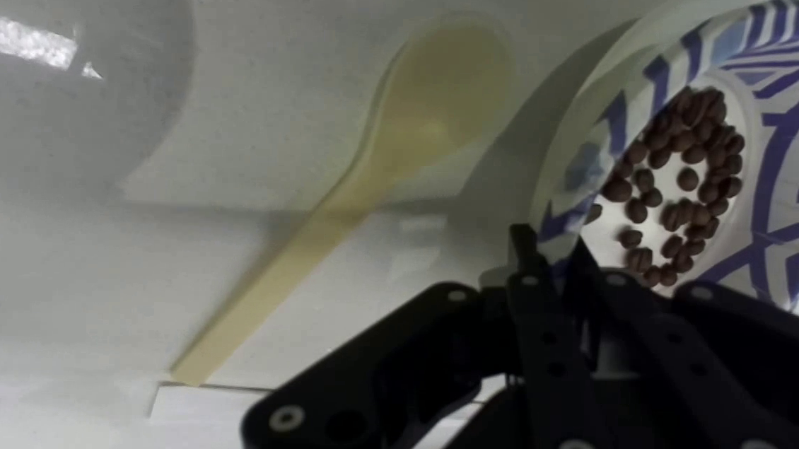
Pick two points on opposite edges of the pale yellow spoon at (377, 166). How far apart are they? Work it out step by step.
Actual size ≈ 15.3 cm
Edges: (193, 384), (492, 31)
Size in pixels = √((492 − 193)² + (384 − 31)²) = 463 px
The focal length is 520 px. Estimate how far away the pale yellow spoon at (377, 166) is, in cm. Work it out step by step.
Depth = focal length × actual size / size in pixels = 520 × 15.3 / 463 = 17.2 cm
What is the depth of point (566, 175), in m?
0.134
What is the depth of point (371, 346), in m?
0.102
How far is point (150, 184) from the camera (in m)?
0.144
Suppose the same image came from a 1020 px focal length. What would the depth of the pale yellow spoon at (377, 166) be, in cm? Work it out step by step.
Depth = focal length × actual size / size in pixels = 1020 × 15.3 / 463 = 33.7 cm
